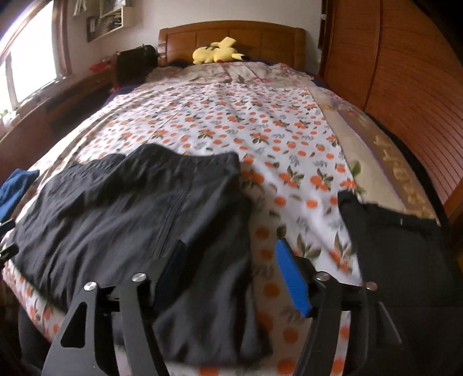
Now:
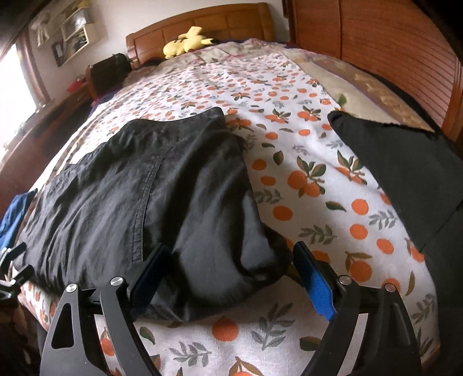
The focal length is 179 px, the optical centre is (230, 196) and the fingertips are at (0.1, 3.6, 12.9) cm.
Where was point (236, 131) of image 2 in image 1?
[248, 189]
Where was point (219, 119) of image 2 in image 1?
[234, 179]
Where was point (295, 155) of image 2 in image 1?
[297, 232]
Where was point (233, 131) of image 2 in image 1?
[244, 189]
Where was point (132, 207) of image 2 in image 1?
[143, 267]
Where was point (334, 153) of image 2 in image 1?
[332, 236]
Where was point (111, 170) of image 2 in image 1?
[120, 200]
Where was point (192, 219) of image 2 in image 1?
[195, 296]
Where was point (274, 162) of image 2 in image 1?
[276, 236]
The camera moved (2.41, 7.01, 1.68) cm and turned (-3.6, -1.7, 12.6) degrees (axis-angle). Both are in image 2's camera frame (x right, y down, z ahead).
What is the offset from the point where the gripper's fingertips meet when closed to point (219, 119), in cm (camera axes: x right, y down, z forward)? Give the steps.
Match in image 1: (234, 179)
Lens distortion: too large to triangulate
Depth ≈ 24.8 cm
Right of the camera ≈ -1.8 cm
Down from the camera ≈ -11.4 cm
Offset = (right, down, depth) − fingertips = (-1.8, -11.4, 24.8) − (0.1, 3.6, 12.9) = (-1.9, -15.0, 11.9) cm
Would closing now pinch that exact spot? no
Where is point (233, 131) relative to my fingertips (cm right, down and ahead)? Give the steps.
Match in image 1: (244, 189)
Lens distortion: small
With the camera's turn undone = (244, 189) rotated by (3.6, 1.7, -12.6) degrees = (246, 174)
Shift in y = 174 − 131 = 43 px
Pixels from centre = 174 − 196 = -22 px
Depth = (focal length × move down − pixels from centre × move ahead) ÷ shift = (179 × 7.01 − (-22) × 1.68) ÷ 43 = (1254.79 − (-36.96)) ÷ 43 = 1291.75 ÷ 43 = 30.0 cm
Right of the camera ≈ 0.4 cm
Down from the camera ≈ -11.5 cm
Offset = (right, down, depth) − fingertips = (0.4, -11.5, 30.0) − (0.1, 3.6, 12.9) = (0.3, -15.1, 17.1) cm
Would closing now pinch that exact spot? no
